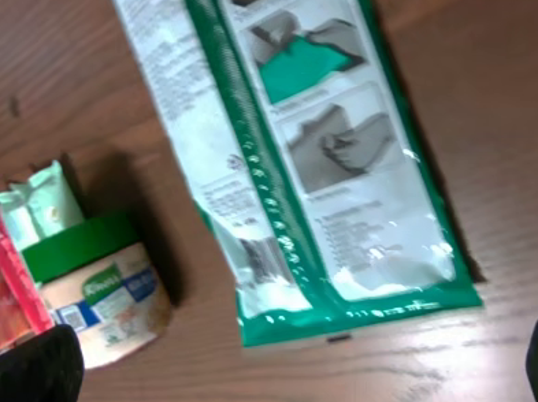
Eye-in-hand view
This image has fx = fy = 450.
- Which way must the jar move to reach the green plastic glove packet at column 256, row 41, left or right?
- right
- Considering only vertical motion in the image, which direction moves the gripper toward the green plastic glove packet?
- up
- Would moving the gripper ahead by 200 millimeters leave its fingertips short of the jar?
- no
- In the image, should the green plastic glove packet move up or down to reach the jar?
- down
